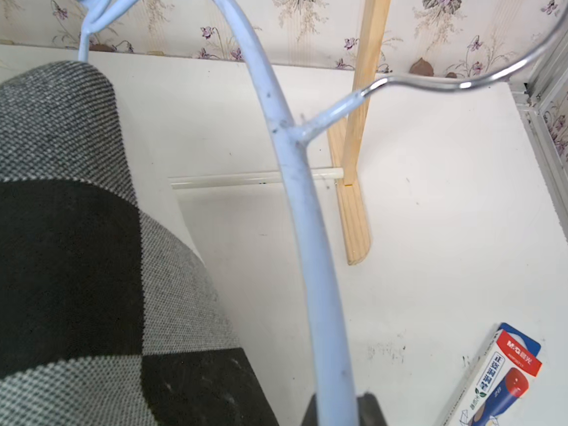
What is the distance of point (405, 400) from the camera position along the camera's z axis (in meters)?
0.309

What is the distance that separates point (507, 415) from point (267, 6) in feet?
1.916

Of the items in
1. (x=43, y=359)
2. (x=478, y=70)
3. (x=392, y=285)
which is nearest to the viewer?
(x=43, y=359)

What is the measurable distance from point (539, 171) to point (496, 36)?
0.232 meters

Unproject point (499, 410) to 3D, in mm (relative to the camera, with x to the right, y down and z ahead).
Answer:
(207, 178, 286)

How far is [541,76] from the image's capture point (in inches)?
20.98

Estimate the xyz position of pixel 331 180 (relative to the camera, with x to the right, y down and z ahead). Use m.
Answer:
(0.067, -0.040, 0.440)

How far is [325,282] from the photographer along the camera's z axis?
0.254 ft

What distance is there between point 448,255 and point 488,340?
9.8 cm

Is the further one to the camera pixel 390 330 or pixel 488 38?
pixel 488 38

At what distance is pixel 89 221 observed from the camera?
129 mm

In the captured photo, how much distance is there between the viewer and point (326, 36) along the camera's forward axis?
1.803 feet

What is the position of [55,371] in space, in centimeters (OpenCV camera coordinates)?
(-5.9, 4.0, 9.9)

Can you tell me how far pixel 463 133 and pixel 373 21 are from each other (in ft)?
0.991

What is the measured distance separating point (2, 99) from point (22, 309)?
0.209 feet

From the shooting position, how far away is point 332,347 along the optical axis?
2.80 inches

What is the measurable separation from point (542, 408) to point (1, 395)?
0.410 metres

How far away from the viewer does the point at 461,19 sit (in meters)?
0.498

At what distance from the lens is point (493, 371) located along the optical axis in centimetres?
30.2

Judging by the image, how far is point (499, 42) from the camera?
1.696 ft

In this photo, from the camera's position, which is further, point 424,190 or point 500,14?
point 500,14

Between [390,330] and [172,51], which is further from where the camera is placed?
[172,51]

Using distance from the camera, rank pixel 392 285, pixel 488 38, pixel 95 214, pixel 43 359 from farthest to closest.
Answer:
pixel 488 38 > pixel 392 285 > pixel 95 214 > pixel 43 359
